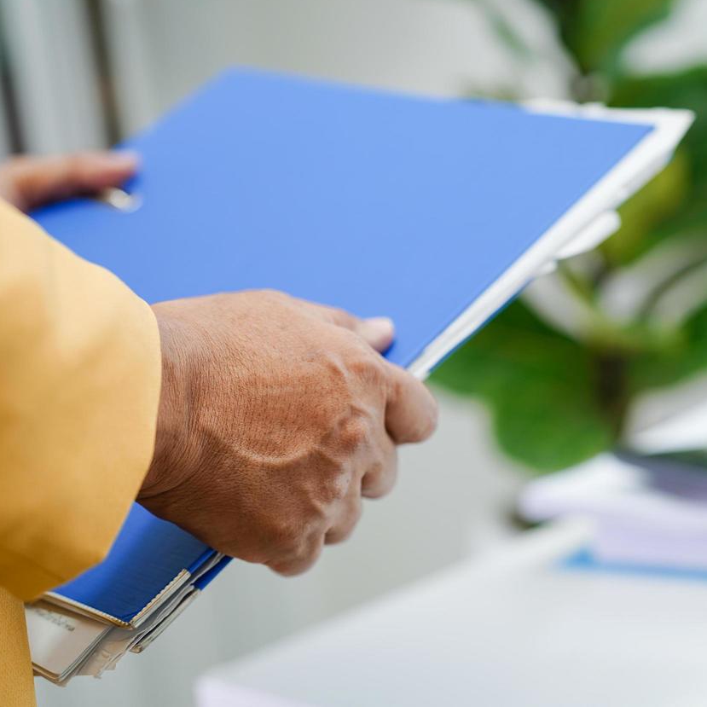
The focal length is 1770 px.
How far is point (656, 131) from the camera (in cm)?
62.5
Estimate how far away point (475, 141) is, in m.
0.65
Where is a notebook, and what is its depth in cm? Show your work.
Pixel: (339, 245)
Edges: (27, 616), (659, 109)
Size in pixels = √((659 − 27)² + (616 − 109)²) = 810 px
Real size ≈ 29.0 cm
Distance from the camera = focal length × real size ÷ size in pixels = 1770 × 29.0 ÷ 810 = 63.4 cm
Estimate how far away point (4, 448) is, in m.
0.46
